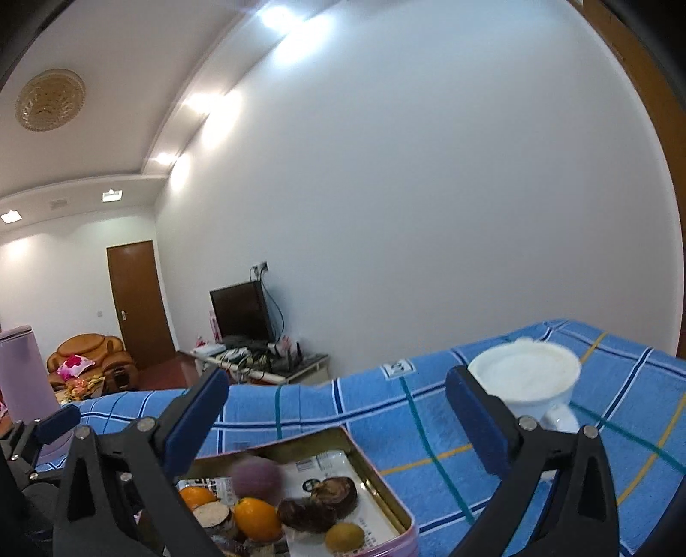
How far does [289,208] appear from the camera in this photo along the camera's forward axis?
1.557 m

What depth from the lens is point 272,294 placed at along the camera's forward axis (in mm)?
1825

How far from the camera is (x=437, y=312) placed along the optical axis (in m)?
1.100

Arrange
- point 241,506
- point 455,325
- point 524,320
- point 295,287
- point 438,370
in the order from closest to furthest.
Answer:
point 241,506 → point 438,370 → point 524,320 → point 455,325 → point 295,287

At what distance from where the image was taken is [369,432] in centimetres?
24.7

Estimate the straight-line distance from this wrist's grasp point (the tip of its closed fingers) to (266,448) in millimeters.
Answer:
157

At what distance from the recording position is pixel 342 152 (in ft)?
4.060

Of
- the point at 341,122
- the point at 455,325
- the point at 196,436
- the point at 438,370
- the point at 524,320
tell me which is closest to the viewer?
the point at 196,436

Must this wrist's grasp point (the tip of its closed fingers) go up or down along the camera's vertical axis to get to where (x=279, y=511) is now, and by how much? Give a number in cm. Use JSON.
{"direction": "down", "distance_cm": 12.8}

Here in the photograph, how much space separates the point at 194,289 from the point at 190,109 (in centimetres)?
208.1

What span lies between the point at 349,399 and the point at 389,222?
3.339 feet

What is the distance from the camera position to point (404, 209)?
1101 mm

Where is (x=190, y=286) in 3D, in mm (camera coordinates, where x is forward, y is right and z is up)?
(2880, -1762, 90)

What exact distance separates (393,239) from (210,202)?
6.212ft

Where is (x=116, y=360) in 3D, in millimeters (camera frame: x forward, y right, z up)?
(2419, -2780, -852)

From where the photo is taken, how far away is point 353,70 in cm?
105.4

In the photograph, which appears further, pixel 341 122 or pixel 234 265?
pixel 234 265

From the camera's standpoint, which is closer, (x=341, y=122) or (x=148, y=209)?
(x=341, y=122)

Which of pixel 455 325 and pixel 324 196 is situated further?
pixel 324 196

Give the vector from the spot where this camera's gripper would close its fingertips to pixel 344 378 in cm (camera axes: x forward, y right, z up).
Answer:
(18.5, 1.1, -6.8)

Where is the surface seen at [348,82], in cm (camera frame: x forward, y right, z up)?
(110.0, 7.5, 116.0)

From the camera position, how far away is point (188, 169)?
2.520 m

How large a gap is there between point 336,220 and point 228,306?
120.4 centimetres

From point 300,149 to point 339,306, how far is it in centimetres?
97.0

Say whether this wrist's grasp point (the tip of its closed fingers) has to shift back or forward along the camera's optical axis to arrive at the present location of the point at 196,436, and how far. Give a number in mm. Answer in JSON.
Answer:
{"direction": "back", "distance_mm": 56}

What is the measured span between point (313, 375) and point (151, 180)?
12.079 ft

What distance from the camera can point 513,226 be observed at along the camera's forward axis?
2.670ft
